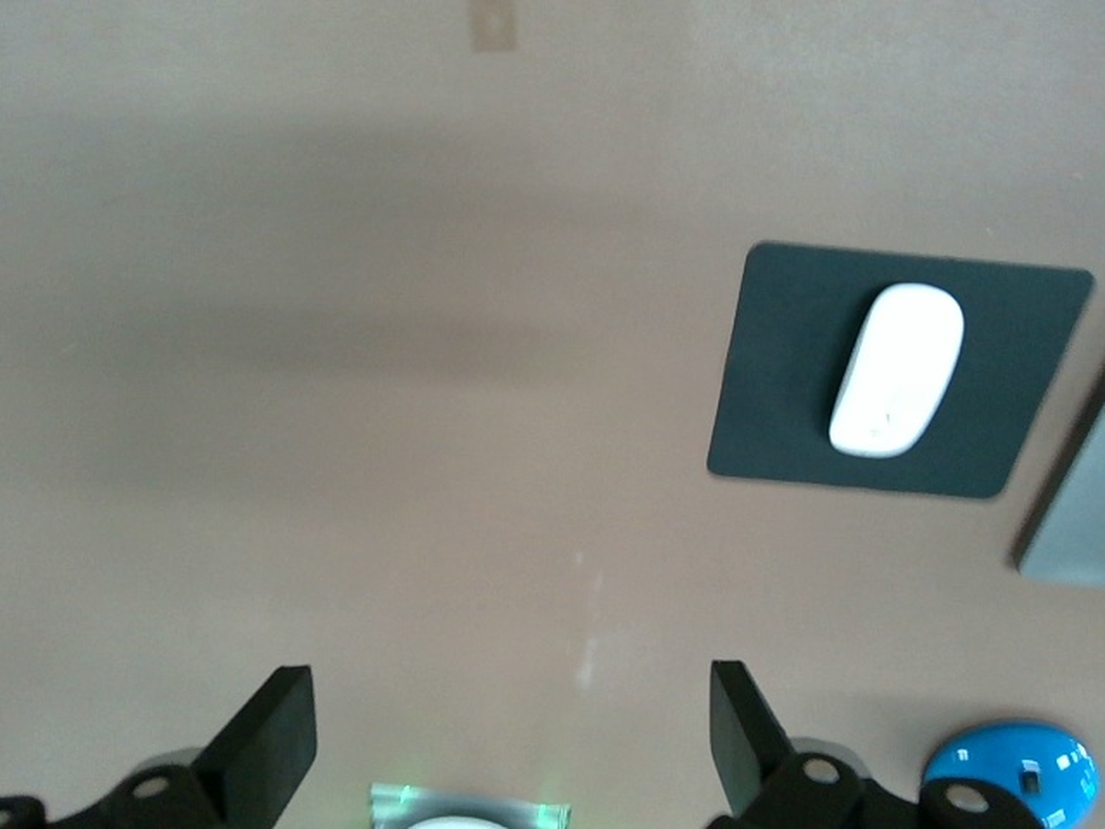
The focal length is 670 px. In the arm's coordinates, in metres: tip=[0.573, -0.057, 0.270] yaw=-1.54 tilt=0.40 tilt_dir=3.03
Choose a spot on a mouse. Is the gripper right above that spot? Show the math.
Mouse: pixel (903, 361)
Going straight down, the gripper lands at: (565, 308)
Offset right in the picture ≈ 0.203 m
Offset up in the picture ≈ -0.026 m
Picture right, in the arm's axes = (cos(yaw), sin(yaw)) = (cos(-1.54), sin(-1.54)) = (0.031, -1.000)
Picture up, in the arm's axes = (-sin(yaw), cos(yaw)) = (1.000, 0.031)
Move = offset right × picture right + offset up × picture up = 0.203 × (0.031, -1.000) + (-0.026) × (1.000, 0.031) = (-0.020, -0.204) m
New position = tip + move = (0.573, -0.057) + (-0.020, -0.204) = (0.553, -0.261) m
Length of the move = √((-0.020)² + (-0.204)²) = 0.205 m
Lined up (within 0.02 m)? 0.205 ≥ 0.02, so no
